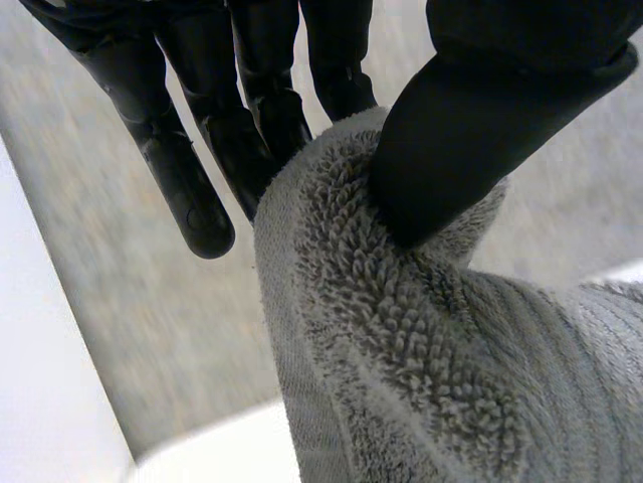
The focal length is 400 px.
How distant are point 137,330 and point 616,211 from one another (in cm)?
93.0

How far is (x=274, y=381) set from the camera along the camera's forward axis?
2.314 feet

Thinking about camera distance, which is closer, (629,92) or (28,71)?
(28,71)

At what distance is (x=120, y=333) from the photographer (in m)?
0.662

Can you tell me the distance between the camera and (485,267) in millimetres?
748

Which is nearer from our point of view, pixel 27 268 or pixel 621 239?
pixel 27 268

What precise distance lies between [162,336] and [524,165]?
72.8cm

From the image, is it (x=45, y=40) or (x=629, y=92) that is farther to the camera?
(x=629, y=92)

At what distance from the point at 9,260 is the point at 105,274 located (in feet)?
0.444

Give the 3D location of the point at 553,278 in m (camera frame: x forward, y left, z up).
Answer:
(0.768, -0.452, -0.065)

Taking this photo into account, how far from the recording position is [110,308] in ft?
2.154

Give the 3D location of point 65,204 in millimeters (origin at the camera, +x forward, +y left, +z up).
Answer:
(634, 416, 65)

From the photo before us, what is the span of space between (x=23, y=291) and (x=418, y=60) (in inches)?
28.30

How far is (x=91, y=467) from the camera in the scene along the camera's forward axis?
0.555 meters

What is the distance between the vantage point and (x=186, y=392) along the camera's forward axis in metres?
0.684

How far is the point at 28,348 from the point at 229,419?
0.332m

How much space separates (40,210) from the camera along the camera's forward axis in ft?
2.062

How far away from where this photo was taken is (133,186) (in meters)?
0.645

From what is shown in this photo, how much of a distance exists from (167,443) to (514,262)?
71.4cm

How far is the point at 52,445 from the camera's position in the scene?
50.2 centimetres

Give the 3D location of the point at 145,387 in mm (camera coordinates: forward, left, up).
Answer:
(674, 305, -246)
